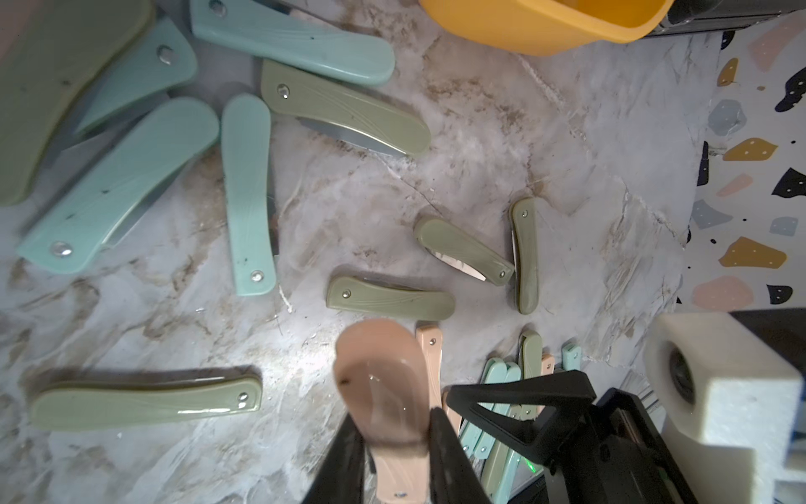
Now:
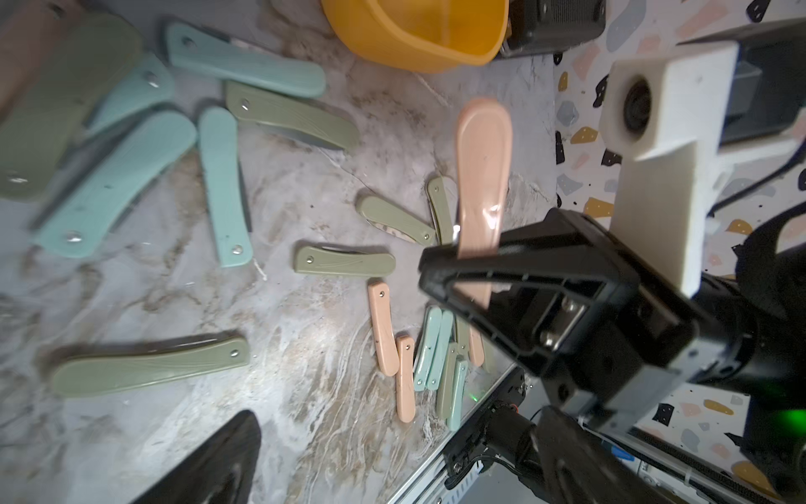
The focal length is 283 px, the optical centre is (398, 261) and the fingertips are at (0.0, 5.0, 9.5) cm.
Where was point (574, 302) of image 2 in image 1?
out of view
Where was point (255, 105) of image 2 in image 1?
[296, 93]
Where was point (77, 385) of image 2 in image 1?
[60, 418]
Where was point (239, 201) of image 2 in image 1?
[264, 216]
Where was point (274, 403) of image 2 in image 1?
[287, 453]
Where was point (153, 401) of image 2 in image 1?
[149, 437]
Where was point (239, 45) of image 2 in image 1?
[291, 14]
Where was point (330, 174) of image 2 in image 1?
[385, 187]
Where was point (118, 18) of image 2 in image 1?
out of view
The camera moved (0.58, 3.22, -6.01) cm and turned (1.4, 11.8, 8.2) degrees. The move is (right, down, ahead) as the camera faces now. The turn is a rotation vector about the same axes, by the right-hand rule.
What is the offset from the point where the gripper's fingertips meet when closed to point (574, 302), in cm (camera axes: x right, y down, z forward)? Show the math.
In image 1: out of view, so can't triangulate
Estimated depth ~ 12.4 cm
Right of the camera = (x - centre x) * depth / focal length = (574 - 398) * 12.4 / 283 = 7.7 cm
Down from the camera = (y - centre y) * depth / focal length = (302 - 261) * 12.4 / 283 = 1.8 cm
Offset = (right, down, depth) - fingertips = (7.7, 1.8, 12.4) - (0.0, 5.0, 9.5) = (7.7, -3.2, 2.9) cm
Between the fingers? no
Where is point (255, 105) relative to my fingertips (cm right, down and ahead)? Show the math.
In image 1: (296, 93)
Lens distortion: small
Corrected for the turn = (296, 93) rotated by (-1.4, -11.8, -8.2) degrees = (200, 106)
Shift in x = 200 - 255 = -55 px
Pixels from centre = 200 - 398 = -198 px
Depth = (focal length * move right - pixels from centre * move ahead) / shift = (283 * 0.58 - (-198) * (-6.01)) / (-55) = (164.14 - 1189.98) / (-55) = -1025.84 / (-55) = 18.7 cm
Right of the camera ~ -9.4 cm
Down from the camera ~ -9.7 cm
Offset = (right, down, depth) - fingertips = (-9.4, -9.7, 18.7) - (0.0, 5.0, 9.5) = (-9.4, -14.7, 9.2) cm
Between the fingers? no
